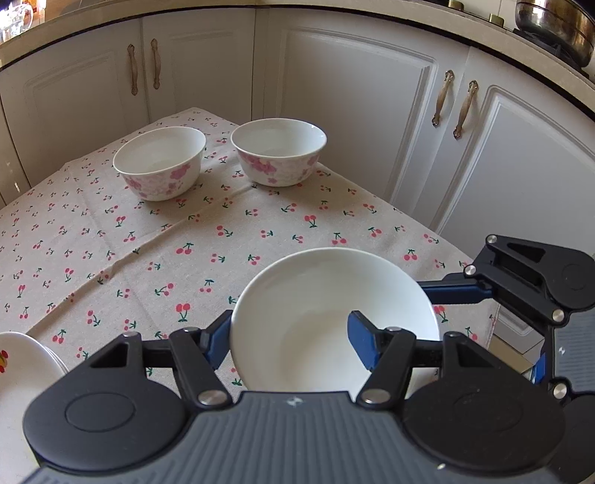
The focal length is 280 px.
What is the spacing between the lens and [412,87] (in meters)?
0.519

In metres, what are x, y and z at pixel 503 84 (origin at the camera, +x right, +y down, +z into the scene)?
(0.417, -0.332, 0.357)

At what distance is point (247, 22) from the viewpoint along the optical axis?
0.637m

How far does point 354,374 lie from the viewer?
14.9 centimetres

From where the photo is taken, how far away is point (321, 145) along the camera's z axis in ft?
0.959

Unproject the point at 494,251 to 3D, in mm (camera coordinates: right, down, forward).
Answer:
(123, 1, 138)

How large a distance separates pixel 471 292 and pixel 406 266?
0.388 ft

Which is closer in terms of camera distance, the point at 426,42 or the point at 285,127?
the point at 285,127

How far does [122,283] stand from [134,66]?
608 millimetres

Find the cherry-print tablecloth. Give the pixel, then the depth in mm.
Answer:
(186, 238), 255 mm

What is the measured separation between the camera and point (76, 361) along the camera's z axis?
160 mm

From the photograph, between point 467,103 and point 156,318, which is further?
point 467,103

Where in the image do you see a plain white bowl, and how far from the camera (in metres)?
(315, 298), 0.171 metres

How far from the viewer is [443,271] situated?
251mm

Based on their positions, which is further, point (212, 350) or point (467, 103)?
point (467, 103)

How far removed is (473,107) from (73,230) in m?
0.721

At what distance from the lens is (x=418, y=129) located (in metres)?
0.570

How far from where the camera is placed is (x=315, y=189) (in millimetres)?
319

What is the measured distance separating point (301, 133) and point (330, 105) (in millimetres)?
458
